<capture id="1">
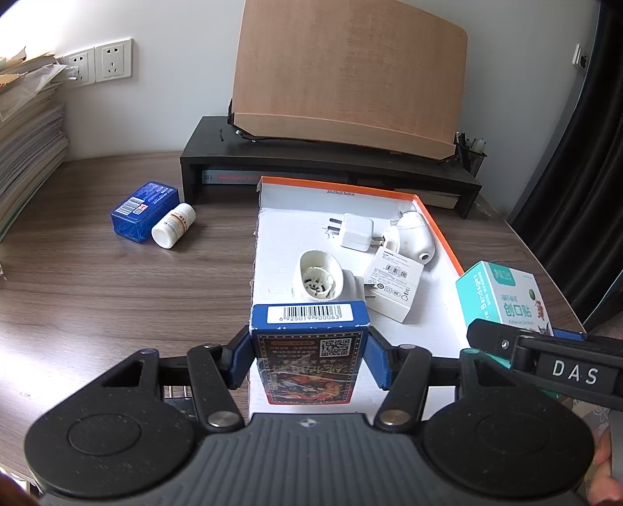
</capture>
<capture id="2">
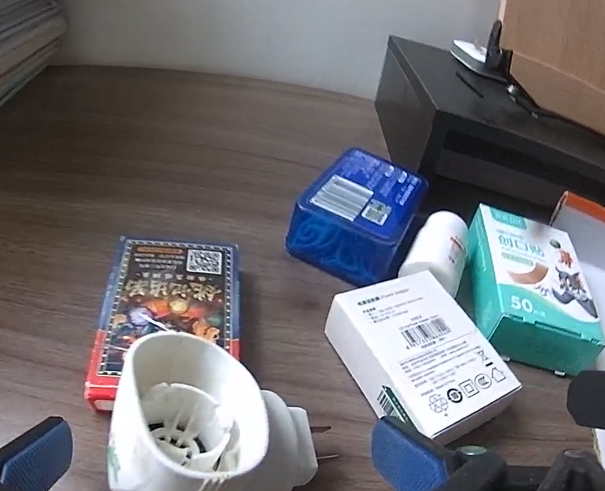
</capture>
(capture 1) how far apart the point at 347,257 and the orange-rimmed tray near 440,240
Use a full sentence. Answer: distance from the point at 347,257 to the orange-rimmed tray near 440,240 is roughly 121 mm
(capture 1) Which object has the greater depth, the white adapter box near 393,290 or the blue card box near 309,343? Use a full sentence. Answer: From the camera's viewpoint, the farther of the white adapter box near 393,290 and the blue card box near 309,343 is the white adapter box.
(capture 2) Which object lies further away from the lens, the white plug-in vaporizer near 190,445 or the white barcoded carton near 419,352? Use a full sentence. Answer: Given the white plug-in vaporizer near 190,445 and the white barcoded carton near 419,352, the farther one from the lens is the white barcoded carton.
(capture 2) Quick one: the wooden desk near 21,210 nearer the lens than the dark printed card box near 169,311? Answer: Nope
